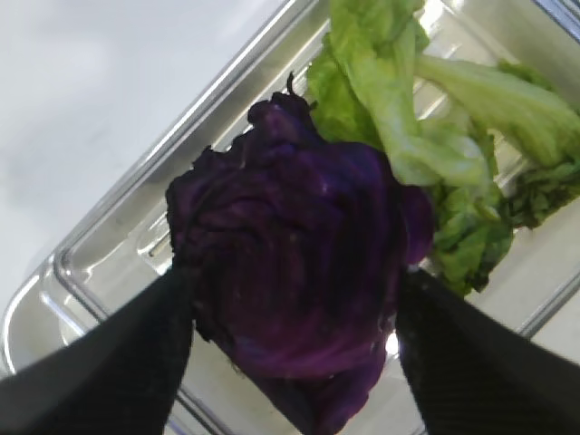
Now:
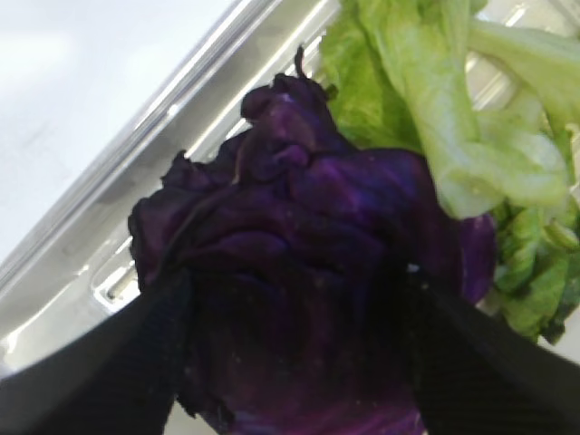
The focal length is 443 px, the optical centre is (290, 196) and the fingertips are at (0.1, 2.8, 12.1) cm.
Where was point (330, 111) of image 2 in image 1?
[311, 118]
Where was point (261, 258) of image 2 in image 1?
[256, 220]
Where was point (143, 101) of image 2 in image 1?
[181, 110]
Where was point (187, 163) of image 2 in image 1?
[210, 153]
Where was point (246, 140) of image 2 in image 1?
[250, 138]
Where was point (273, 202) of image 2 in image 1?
[267, 181]
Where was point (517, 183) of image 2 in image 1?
[446, 166]
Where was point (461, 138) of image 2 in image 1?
[406, 132]
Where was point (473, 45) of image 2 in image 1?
[419, 73]
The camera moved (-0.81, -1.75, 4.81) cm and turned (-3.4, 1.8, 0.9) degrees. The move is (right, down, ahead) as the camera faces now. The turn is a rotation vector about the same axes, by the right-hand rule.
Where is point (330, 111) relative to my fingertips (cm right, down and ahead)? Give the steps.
Same point in image 1: (311, 118)
Lens distortion: small
Without the rotation = (311, 118) rotated by (3.4, -1.8, -0.9) degrees = (296, 90)
Disparity in x = 296 - 330 = -34 px
Pixels from centre = 296 - 290 = 6 px
Depth = (focal length * move right - pixels from centre * move ahead) / disparity = (443 * (-0.81) - 6 * 4.81) / (-34) = (-358.83 - 28.86) / (-34) = -387.69 / (-34) = 11.4 cm
Right of the camera = (x - centre x) * depth / focal length = (330 - 290) * 11.4 / 443 = 1.0 cm
Down from the camera = (y - centre y) * depth / focal length = (111 - 196) * 11.4 / 443 = -2.2 cm
Offset = (right, down, depth) - fingertips = (1.0, -2.2, 11.4) - (0.1, 2.8, 12.1) = (0.9, -5.0, -0.7) cm
If I closed now, would that point be between the fingertips? no
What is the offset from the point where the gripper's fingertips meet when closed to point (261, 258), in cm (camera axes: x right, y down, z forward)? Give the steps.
Same point in image 1: (256, 220)
Lens distortion: small
Without the rotation = (256, 220) rotated by (3.4, -1.8, -0.9) degrees = (242, 194)
Disparity in y = 194 - 258 = -64 px
Pixels from centre = 194 - 196 = -2 px
Depth = (focal length * move down - pixels from centre * move ahead) / disparity = (443 * (-1.75) - (-2) * 4.81) / (-64) = (-775.25 - (-9.62)) / (-64) = -765.63 / (-64) = 12.0 cm
Right of the camera = (x - centre x) * depth / focal length = (261 - 290) * 12.0 / 443 = -0.8 cm
Down from the camera = (y - centre y) * depth / focal length = (258 - 196) * 12.0 / 443 = 1.7 cm
Offset = (right, down, depth) - fingertips = (-0.8, 1.7, 12.0) - (0.1, 2.8, 12.1) = (-0.9, -1.1, -0.1) cm
If I closed now, would that point be between the fingertips? maybe
